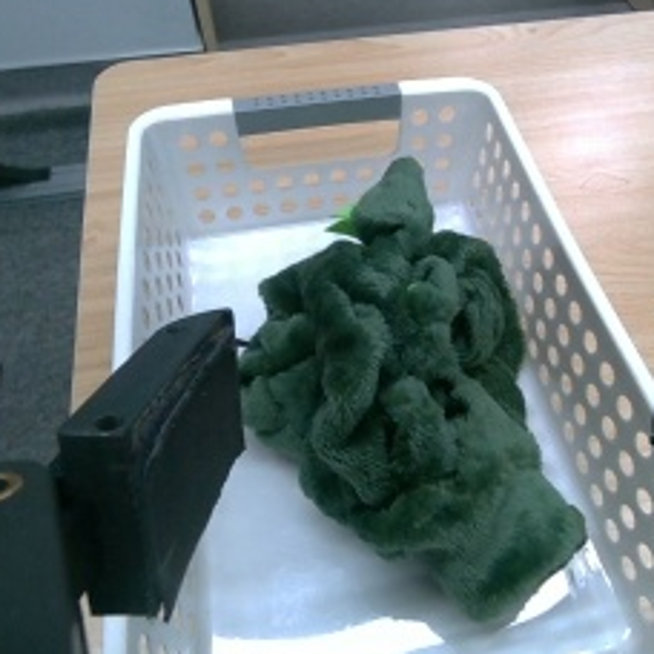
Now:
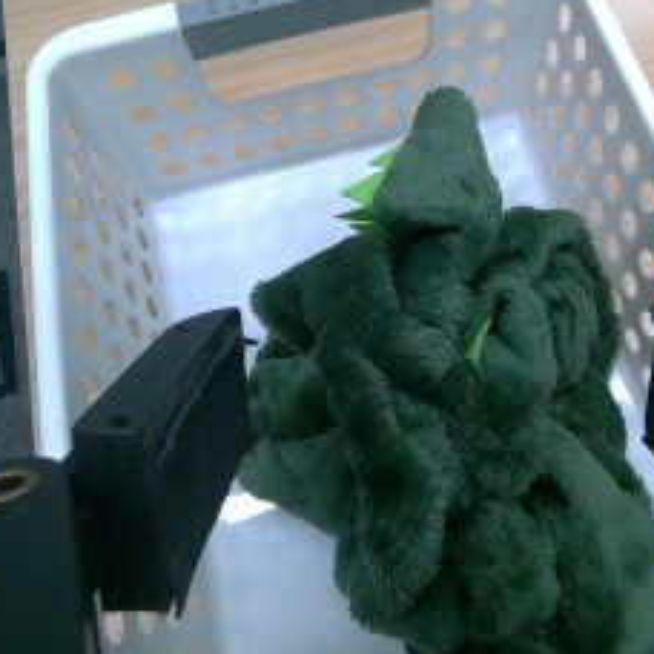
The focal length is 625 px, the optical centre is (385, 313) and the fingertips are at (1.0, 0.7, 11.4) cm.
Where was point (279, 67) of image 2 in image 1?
[294, 151]
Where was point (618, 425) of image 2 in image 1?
[519, 402]
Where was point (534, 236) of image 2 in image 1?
[456, 245]
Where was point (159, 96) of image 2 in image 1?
[210, 158]
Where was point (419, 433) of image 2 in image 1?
[367, 318]
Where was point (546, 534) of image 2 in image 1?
[451, 425]
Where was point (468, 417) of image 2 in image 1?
[399, 312]
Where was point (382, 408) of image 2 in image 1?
[345, 306]
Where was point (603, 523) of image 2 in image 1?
[493, 423]
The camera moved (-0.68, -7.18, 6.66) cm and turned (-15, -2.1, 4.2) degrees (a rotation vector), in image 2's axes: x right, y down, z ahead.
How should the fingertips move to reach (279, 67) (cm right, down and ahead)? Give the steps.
Same point in image 1: (294, 151)
Lens distortion: small
Corrected for the turn = (294, 151) rotated by (15, 2.1, -4.2) degrees = (289, -32)
Parallax in y = -32 − 67 = -99 px
Pixels from centre = -32 − 313 = -345 px
Depth = (focal length × move down − pixels from centre × move ahead) ÷ parallax = (625 × (-7.18) − (-345) × 6.66) ÷ (-99) = (-4487.5 − (-2297.7)) ÷ (-99) = -2189.8 ÷ (-99) = 22.1 cm
Right of the camera = (x − centre x) × depth ÷ focal length = (279 − 385) × 22.1 ÷ 625 = -3.7 cm
Down from the camera = (y − centre y) × depth ÷ focal length = (67 − 313) × 22.1 ÷ 625 = -8.7 cm
Offset = (right, down, depth) − fingertips = (-3.7, -8.7, 22.1) − (1.0, 0.7, 11.4) = (-4.7, -9.4, 10.7) cm
Between the fingers? no
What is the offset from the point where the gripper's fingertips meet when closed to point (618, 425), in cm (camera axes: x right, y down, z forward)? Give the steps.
Same point in image 1: (519, 402)
Lens distortion: small
Corrected for the turn = (519, 402) rotated by (15, 2.1, -4.2) degrees = (543, 227)
Parallax in y = 227 − 425 = -198 px
Pixels from centre = 227 − 313 = -86 px
Depth = (focal length × move down − pixels from centre × move ahead) ÷ parallax = (625 × (-7.18) − (-86) × 6.66) ÷ (-198) = (-4487.5 − (-572.76)) ÷ (-198) = -3914.74 ÷ (-198) = 19.8 cm
Right of the camera = (x − centre x) × depth ÷ focal length = (618 − 385) × 19.8 ÷ 625 = 7.4 cm
Down from the camera = (y − centre y) × depth ÷ focal length = (425 − 313) × 19.8 ÷ 625 = 3.5 cm
Offset = (right, down, depth) − fingertips = (7.4, 3.5, 19.8) − (1.0, 0.7, 11.4) = (6.4, 2.8, 8.4) cm
Between the fingers? no
